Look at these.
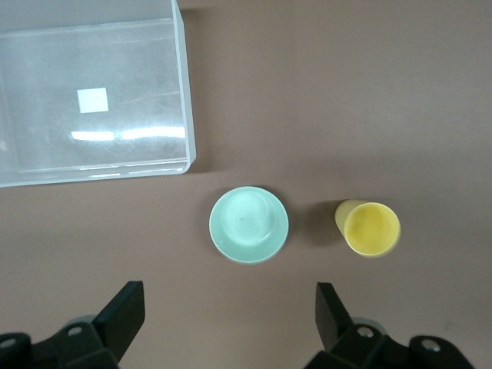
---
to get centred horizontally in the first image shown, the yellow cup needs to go left.
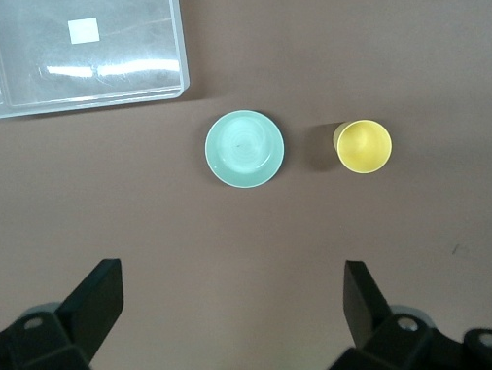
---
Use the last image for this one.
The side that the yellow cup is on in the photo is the right.
